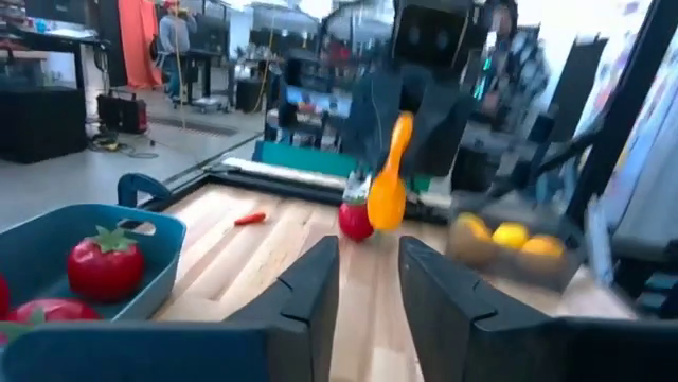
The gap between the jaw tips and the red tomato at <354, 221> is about forty-four centimetres.
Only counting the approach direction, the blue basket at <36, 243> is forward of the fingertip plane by twenty-one centimetres.
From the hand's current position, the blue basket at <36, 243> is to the left.
